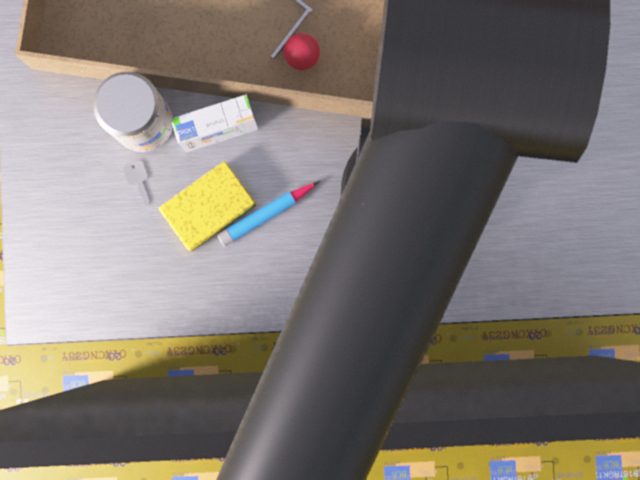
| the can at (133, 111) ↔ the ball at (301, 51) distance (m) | 0.20 |
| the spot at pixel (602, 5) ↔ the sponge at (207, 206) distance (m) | 0.72 |
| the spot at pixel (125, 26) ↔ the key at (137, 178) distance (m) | 0.17 |
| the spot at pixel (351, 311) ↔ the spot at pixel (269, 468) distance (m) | 0.11 |
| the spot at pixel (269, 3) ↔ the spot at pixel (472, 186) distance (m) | 0.73 |
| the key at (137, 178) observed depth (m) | 1.33 |
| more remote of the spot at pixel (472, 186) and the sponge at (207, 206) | sponge at (207, 206) |
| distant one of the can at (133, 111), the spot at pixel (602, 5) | can at (133, 111) |
